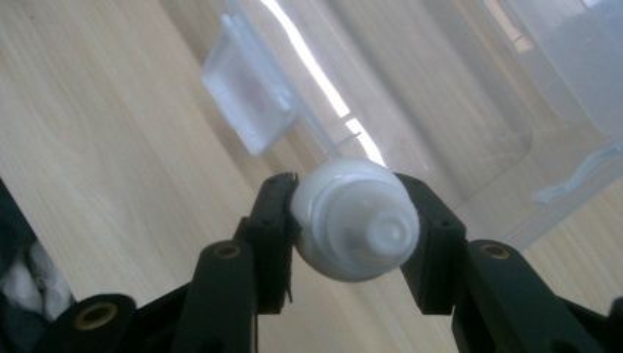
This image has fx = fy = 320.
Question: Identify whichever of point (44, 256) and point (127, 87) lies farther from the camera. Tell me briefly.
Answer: Of the two, point (44, 256) and point (127, 87), the farther is point (44, 256).

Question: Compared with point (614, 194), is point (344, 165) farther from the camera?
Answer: no

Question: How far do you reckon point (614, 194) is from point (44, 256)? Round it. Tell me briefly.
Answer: The real-world distance between point (614, 194) and point (44, 256) is approximately 55 cm.

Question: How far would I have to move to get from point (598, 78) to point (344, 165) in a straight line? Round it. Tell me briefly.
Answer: The distance separating point (598, 78) and point (344, 165) is roughly 33 cm.

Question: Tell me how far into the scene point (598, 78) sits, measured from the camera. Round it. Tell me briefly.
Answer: The camera sees point (598, 78) at a depth of 29 cm.

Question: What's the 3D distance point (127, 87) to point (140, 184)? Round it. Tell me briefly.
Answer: The Euclidean distance from point (127, 87) to point (140, 184) measures 8 cm.

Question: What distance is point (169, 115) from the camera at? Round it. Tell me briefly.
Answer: Point (169, 115) appears at a camera distance of 26 cm.

